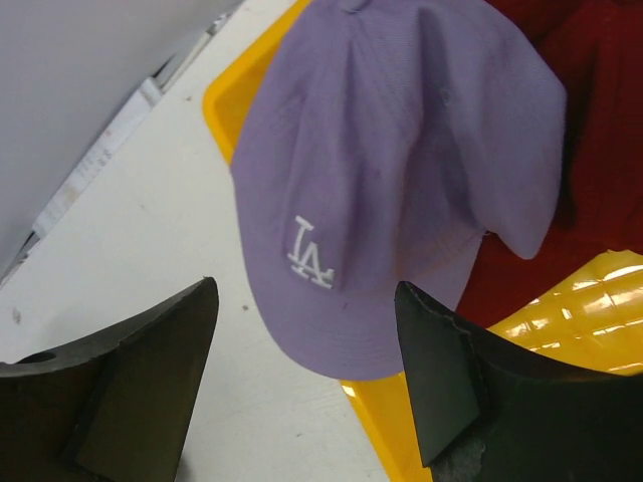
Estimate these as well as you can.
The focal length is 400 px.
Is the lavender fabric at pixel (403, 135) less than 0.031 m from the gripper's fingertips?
no
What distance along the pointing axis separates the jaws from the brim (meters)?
0.040
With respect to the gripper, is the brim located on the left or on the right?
right
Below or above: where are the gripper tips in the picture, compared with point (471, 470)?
above
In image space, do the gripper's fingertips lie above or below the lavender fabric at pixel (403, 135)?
below
